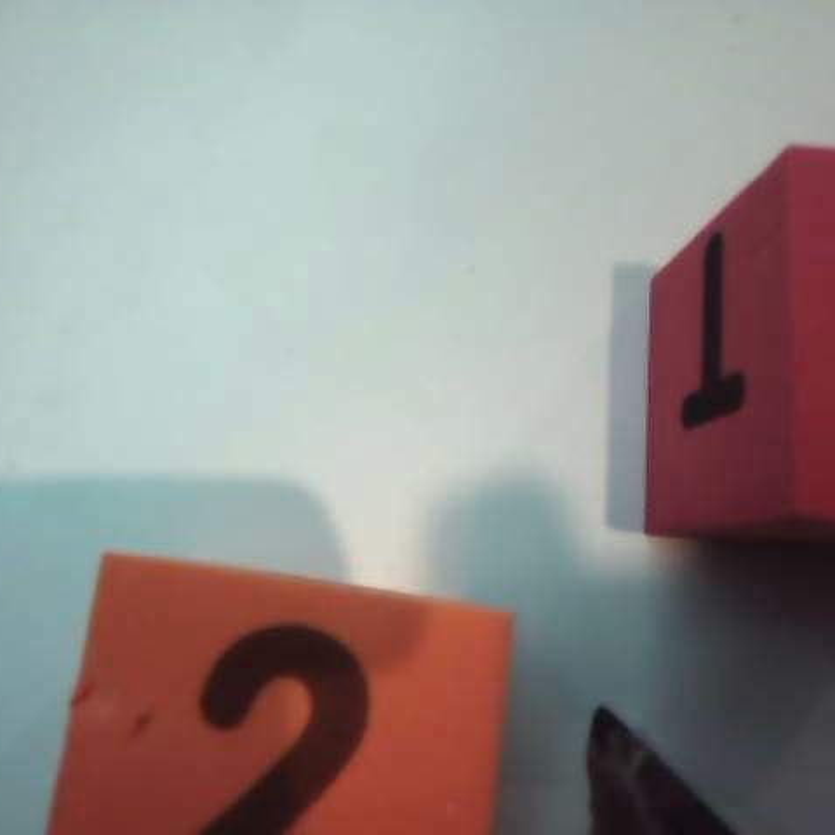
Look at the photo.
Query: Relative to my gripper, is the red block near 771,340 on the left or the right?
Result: Right.
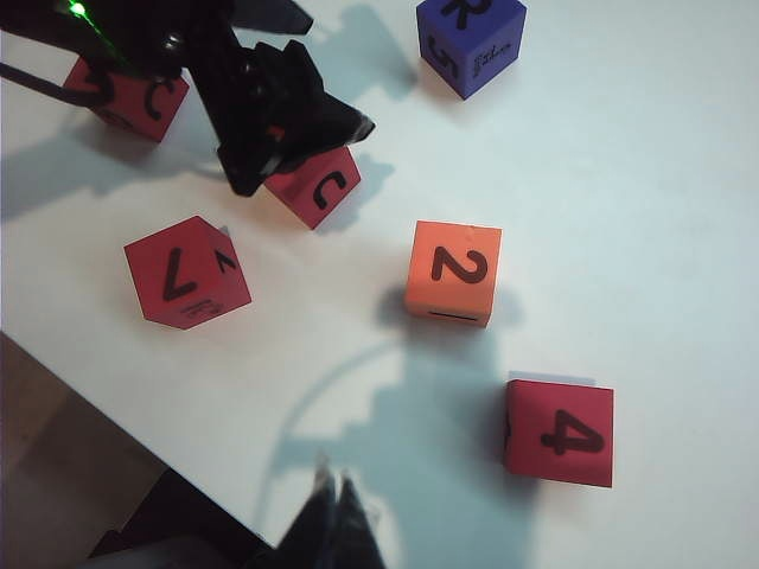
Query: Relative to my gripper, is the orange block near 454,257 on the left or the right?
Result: Right.
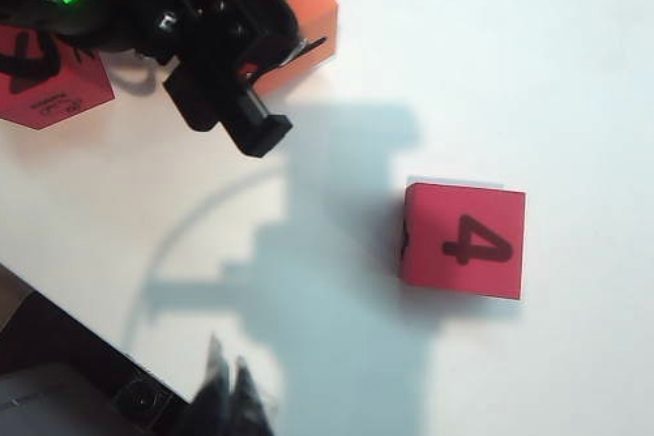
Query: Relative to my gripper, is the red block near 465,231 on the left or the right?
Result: Right.
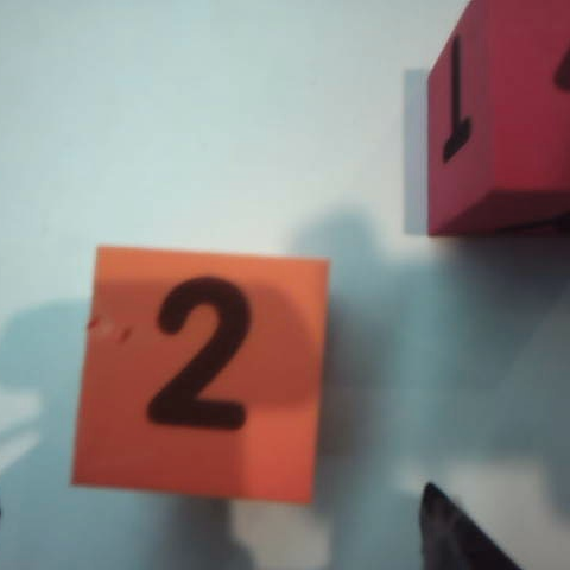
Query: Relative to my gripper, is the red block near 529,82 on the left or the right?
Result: Right.
